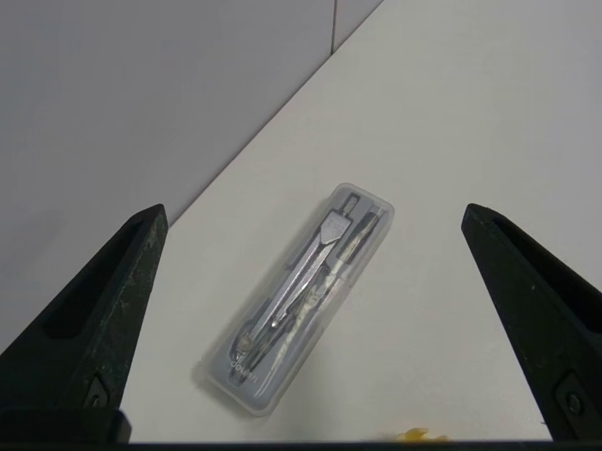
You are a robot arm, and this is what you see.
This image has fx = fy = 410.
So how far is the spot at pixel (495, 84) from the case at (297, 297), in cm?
About 23.0 centimetres apart.
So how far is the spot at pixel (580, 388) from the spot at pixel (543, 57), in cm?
About 33.3 centimetres apart.
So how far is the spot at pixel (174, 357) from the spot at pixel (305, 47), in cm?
About 22.7 centimetres apart.
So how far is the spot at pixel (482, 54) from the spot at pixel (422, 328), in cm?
About 24.1 centimetres apart.
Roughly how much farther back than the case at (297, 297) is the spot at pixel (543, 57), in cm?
Roughly 11.1 centimetres.
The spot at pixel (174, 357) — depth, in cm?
Looks like 21.0 centimetres.
